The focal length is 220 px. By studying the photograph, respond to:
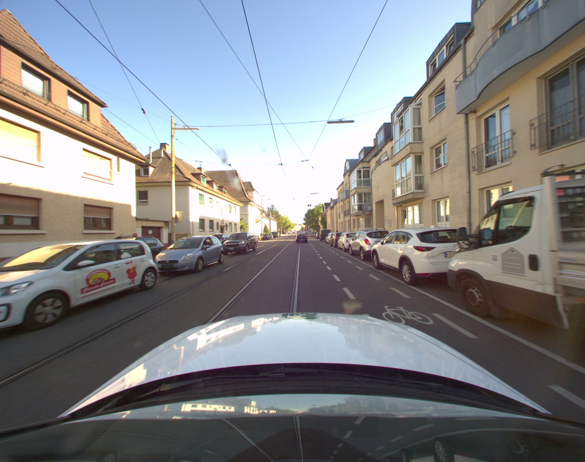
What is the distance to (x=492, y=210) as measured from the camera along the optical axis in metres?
3.64

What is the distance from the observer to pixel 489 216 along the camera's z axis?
12.2 ft

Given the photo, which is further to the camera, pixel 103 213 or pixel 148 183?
pixel 148 183

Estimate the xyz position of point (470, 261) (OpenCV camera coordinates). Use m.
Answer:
(3.24, 0.59, 4.08)

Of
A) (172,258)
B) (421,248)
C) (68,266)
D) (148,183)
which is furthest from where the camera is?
(148,183)

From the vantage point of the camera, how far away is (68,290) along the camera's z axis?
4.18 metres

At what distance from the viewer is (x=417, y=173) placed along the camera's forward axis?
43.7ft

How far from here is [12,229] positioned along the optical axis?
8.63 meters

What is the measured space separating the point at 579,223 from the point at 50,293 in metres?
8.10

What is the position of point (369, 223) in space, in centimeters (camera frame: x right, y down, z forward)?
(812, -73, 2451)

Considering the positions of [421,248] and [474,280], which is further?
[421,248]

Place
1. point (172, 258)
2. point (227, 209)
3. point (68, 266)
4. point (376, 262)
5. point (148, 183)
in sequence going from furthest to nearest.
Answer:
point (227, 209) > point (148, 183) > point (376, 262) > point (172, 258) > point (68, 266)

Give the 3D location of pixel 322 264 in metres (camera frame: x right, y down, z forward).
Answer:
(1.19, 1.61, 10.17)

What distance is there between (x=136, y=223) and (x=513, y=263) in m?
19.0

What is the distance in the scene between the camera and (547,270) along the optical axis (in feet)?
8.94

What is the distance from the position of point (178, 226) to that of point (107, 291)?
766 inches

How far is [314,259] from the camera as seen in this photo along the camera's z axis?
1202 cm

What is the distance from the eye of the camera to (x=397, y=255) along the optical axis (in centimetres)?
690

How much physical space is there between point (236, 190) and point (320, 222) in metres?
36.2

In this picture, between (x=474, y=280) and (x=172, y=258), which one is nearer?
(x=474, y=280)

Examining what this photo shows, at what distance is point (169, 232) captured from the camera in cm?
1907

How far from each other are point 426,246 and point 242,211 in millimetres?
45655

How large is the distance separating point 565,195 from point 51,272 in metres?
7.92
